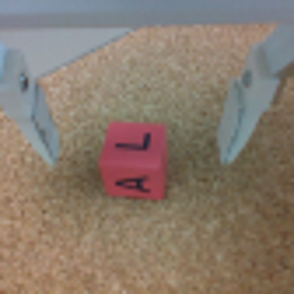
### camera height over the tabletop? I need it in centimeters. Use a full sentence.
The camera is 20.0 cm above the tabletop.

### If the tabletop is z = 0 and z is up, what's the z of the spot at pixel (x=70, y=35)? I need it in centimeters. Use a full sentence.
Measured up from the tabletop, the spot at pixel (x=70, y=35) is at 2.3 cm.

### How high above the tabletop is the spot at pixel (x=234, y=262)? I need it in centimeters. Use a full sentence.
The spot at pixel (x=234, y=262) is 0.0 cm above the tabletop.

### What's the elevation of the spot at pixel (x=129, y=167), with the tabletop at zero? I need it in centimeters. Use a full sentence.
Measured up from the tabletop, the spot at pixel (x=129, y=167) is at 3.2 cm.

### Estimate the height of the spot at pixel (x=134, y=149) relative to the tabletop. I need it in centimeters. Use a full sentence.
Relative to the tabletop, the height of the spot at pixel (x=134, y=149) is 3.4 cm.

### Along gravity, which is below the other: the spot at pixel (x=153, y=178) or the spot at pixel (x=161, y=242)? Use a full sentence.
Of the spot at pixel (x=153, y=178) and the spot at pixel (x=161, y=242), the spot at pixel (x=161, y=242) is lower.

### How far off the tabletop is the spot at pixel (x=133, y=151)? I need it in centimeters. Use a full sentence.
Relative to the tabletop, the height of the spot at pixel (x=133, y=151) is 3.4 cm.

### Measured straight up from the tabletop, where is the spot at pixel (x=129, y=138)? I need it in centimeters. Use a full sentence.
Relative to the tabletop, the height of the spot at pixel (x=129, y=138) is 3.4 cm.

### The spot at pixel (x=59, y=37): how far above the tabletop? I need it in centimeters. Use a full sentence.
The spot at pixel (x=59, y=37) is 2.5 cm above the tabletop.

